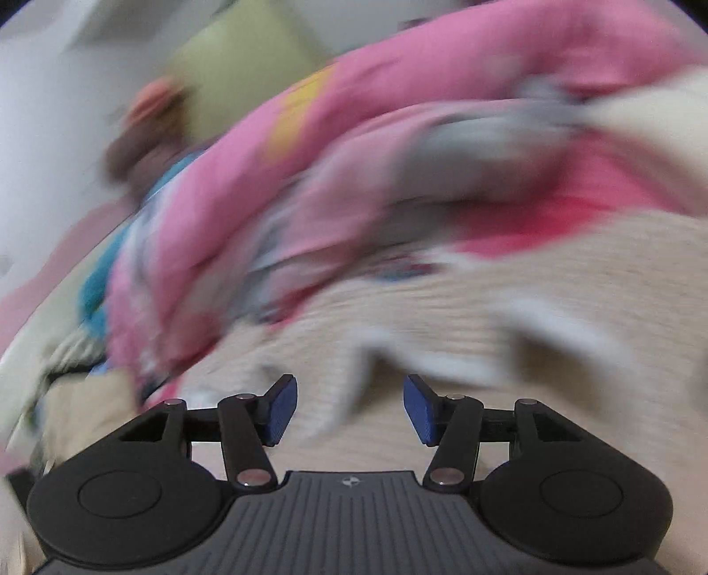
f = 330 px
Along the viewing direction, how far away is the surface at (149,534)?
approximately 1.5 in
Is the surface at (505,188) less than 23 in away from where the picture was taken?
yes
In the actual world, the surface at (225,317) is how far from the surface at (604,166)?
approximately 24.1 in
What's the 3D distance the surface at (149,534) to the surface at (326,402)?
approximately 10.2 in
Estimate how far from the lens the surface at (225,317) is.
approximately 21.2 in
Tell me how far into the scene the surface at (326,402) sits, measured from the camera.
approximately 11.4 in
